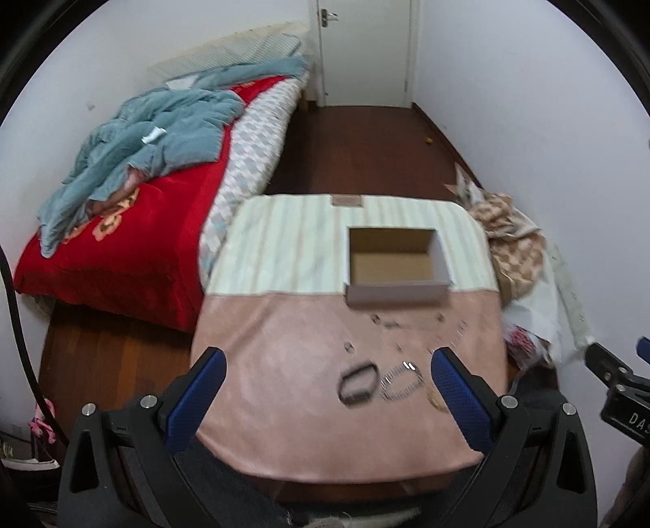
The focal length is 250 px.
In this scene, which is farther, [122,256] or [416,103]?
[416,103]

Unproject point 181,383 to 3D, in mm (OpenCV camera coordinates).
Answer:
(-56, 41, 78)

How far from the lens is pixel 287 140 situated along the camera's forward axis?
164.4cm

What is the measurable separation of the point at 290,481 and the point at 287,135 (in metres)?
2.022

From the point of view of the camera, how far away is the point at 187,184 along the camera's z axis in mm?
584

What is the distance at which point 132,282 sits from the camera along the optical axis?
526mm

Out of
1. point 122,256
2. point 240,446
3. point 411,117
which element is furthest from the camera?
point 411,117

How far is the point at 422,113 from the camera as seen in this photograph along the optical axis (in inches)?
71.52

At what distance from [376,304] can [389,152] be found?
4.723ft

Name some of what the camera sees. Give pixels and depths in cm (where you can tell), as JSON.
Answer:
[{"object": "open cardboard box", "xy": [396, 260], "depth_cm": 47.8}, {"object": "black bracelet", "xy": [358, 384]}, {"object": "silver bracelet", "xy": [402, 380]}]

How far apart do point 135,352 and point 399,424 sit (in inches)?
42.50

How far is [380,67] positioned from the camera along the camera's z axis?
1.637 m

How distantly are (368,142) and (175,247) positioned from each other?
5.123 feet

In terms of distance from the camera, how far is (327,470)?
0.287 metres

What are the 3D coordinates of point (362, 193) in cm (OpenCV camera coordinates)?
(19.0, -43.9, 127.6)

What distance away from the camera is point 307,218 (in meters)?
0.554

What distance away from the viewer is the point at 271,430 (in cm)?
32.4
